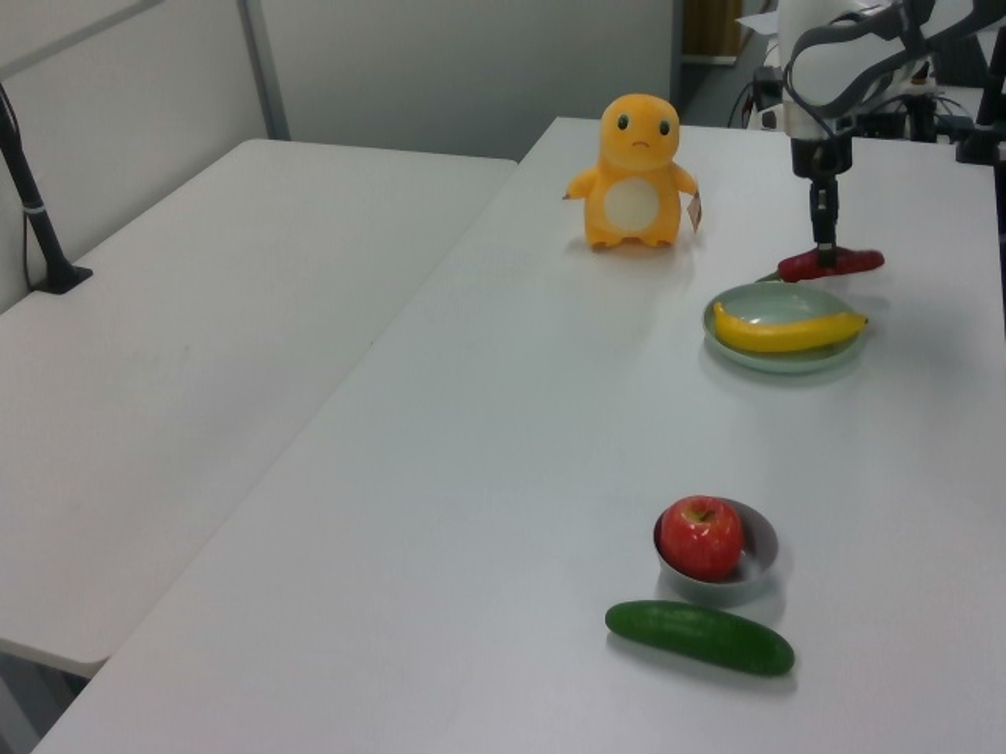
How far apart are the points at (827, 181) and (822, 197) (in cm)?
2.0
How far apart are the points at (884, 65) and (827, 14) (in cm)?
15.8
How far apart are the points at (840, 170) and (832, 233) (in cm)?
8.0
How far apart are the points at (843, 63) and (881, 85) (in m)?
0.071
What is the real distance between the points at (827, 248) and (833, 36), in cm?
32.1
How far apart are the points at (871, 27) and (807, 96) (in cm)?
10.1
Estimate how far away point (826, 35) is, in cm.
105.0
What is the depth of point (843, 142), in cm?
121.6
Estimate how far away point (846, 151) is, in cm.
122.4
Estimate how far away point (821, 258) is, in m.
1.298
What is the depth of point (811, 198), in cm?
126.8
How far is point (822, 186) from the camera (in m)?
1.238
